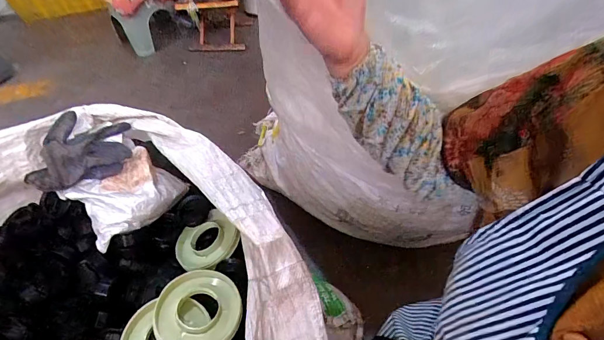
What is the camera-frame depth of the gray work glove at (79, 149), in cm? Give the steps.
Opposite edges: (24, 181), (130, 124)
Real span across the view ≈ 22.2 cm
Span in pixels = sqrt((130 - 24)^2 + (181 - 124)^2) = 120 px
Focal length ≈ 340 px
Distance = focal length * real span / span in pixels = 340 * 22.2 / 120 = 62.9 cm
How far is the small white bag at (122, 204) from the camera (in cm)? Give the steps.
Opposite edges: (95, 242), (187, 184)
Real span across the view ≈ 20.9 cm
Span in pixels = sqrt((187 - 95)^2 + (242 - 184)^2) = 109 px
Distance = focal length * real span / span in pixels = 340 * 20.9 / 109 = 65.2 cm
